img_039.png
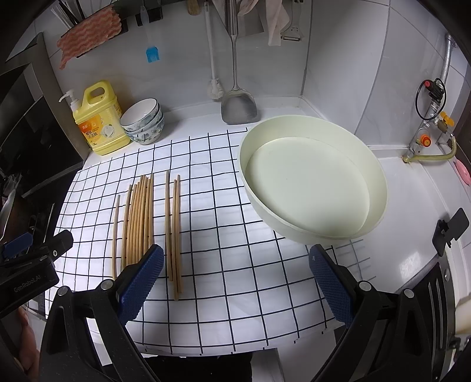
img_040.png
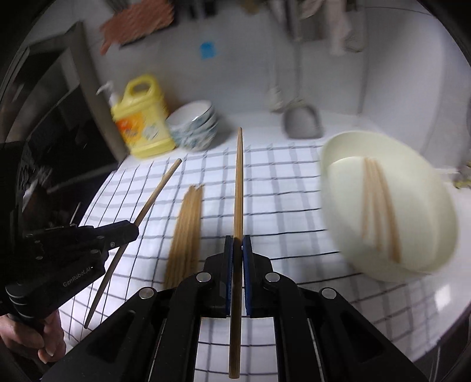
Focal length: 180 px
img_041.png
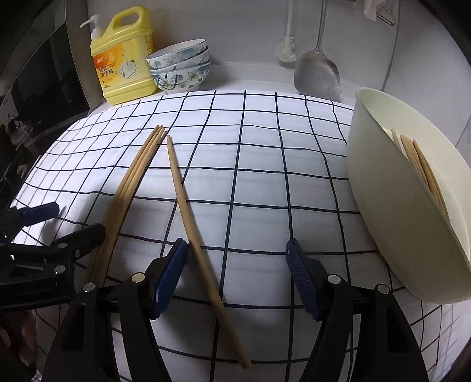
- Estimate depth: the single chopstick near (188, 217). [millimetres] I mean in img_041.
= 137
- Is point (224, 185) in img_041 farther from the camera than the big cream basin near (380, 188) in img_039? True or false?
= False.
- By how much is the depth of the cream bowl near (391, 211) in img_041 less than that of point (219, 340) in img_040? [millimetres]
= 80
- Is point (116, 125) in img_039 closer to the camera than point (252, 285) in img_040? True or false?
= False.
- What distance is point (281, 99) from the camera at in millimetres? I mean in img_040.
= 403
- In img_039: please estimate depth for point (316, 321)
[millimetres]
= 206
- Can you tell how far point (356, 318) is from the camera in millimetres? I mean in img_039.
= 46
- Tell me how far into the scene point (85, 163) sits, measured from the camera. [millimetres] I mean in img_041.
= 185
